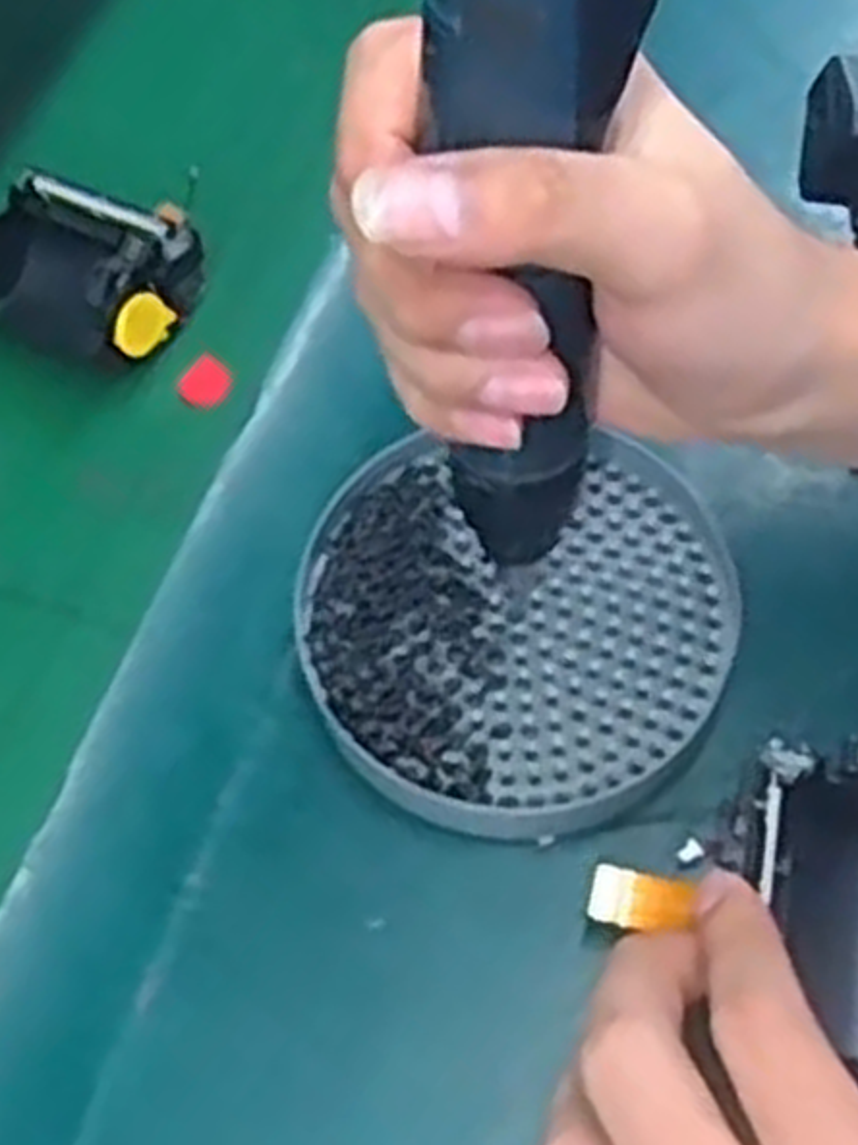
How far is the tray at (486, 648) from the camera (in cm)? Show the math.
Endpoints: (292, 637), (741, 637)
Physical size ≈ 12.0 cm
Apparent size = 741 - 292 = 449 px
Focal length ≈ 1540 px
Depth = focal length · physical size / apparent size = 1540 · 12.0 / 449 = 41.2 cm
